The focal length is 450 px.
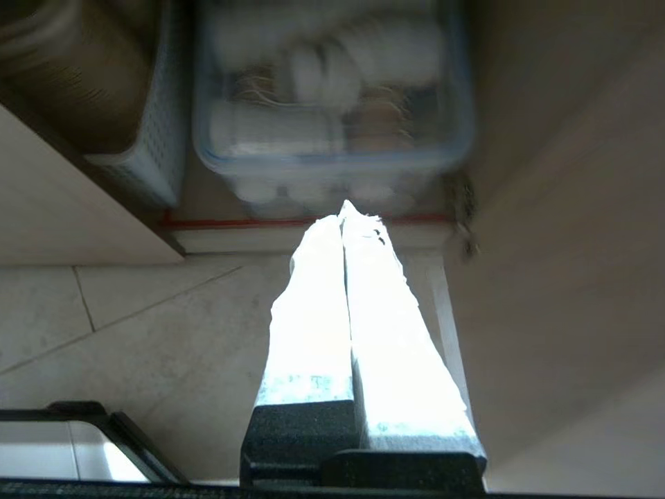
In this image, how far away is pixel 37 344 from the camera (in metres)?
0.703

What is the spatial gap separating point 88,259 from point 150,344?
0.166 m

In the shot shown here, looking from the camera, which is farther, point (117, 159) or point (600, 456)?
point (117, 159)

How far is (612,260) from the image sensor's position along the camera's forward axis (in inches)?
12.51

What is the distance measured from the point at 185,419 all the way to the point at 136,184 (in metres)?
0.368

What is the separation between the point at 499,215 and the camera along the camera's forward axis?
19.34 inches

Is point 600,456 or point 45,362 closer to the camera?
point 600,456

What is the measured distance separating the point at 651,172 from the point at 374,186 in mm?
327

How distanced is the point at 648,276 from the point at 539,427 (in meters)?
0.228

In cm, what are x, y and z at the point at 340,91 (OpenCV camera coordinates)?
(0.8, -18.2, 52.0)

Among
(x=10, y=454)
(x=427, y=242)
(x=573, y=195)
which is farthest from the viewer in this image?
(x=427, y=242)

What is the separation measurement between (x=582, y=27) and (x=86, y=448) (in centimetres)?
56.7

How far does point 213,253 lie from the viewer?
754mm

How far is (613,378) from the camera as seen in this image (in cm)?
33.1

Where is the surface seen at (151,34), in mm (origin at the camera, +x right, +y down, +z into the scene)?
(-223, -264, 534)

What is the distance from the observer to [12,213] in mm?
460

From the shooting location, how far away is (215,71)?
514 millimetres

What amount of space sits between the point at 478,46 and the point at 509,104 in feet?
0.353

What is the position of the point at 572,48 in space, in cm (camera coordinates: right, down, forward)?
(17.8, -15.0, 34.1)

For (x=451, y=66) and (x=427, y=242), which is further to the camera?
(x=427, y=242)

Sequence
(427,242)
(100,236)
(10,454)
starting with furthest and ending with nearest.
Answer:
(427,242) → (100,236) → (10,454)

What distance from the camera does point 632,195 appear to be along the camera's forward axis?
29.1 cm

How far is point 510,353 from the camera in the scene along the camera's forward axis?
49.9 centimetres
